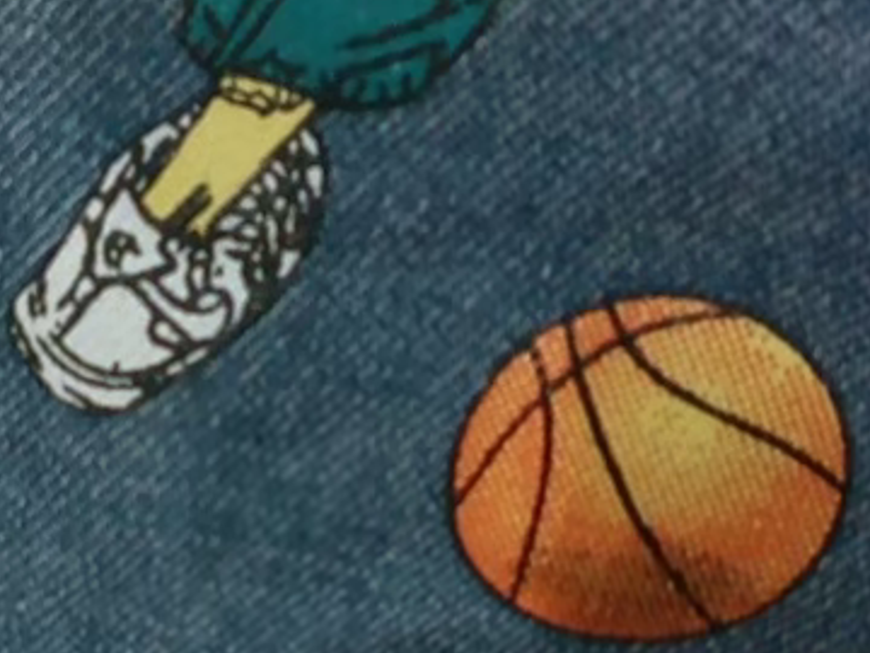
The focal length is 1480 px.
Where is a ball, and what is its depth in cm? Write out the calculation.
Position in the image: (656, 460)
Endpoints: (453, 469), (847, 469)
Size in the image = 847 - 453 = 394 px
Real size ~ 2.9 cm
Distance = focal length * real size / size in the image = 1480 * 2.9 / 394 = 10.9 cm
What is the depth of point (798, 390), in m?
0.109
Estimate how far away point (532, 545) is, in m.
0.113
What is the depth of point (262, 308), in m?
0.111
